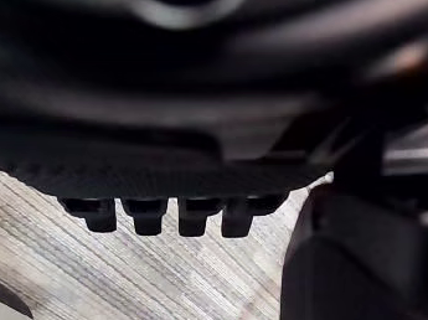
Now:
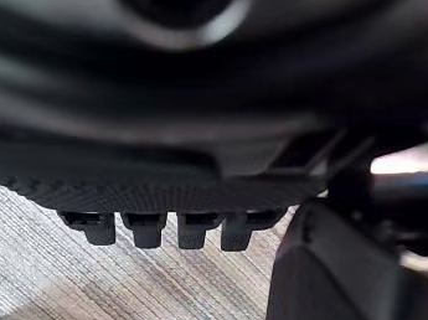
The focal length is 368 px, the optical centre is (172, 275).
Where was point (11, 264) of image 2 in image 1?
out of view
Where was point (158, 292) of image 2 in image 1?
hidden
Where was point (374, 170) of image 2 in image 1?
moved
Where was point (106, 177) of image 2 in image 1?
on the gripper
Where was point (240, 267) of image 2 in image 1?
hidden
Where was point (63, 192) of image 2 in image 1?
on the gripper
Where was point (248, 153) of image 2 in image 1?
on the gripper
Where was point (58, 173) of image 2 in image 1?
on the gripper
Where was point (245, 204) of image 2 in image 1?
on the gripper
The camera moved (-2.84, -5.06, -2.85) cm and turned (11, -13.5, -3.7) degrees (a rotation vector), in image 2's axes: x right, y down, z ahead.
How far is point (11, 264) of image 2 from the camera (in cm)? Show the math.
Same point in image 1: out of view, so can't triangulate
Estimated depth ~ 42.2 cm
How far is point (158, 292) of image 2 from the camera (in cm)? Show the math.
Same point in image 1: hidden, so can't triangulate
Estimated depth ~ 47.0 cm
